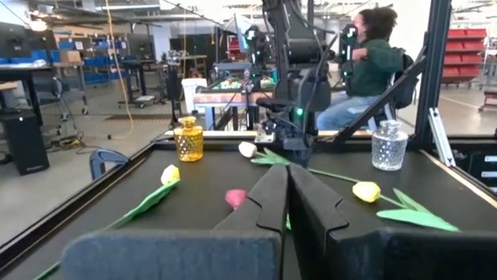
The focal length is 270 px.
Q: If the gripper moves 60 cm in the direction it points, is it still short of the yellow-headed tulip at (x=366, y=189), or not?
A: no
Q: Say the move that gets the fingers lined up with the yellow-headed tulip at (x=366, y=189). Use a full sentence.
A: The end effector points straight at the yellow-headed tulip at (x=366, y=189) after shifting 16.8 cm to the right and 20.6 cm down.
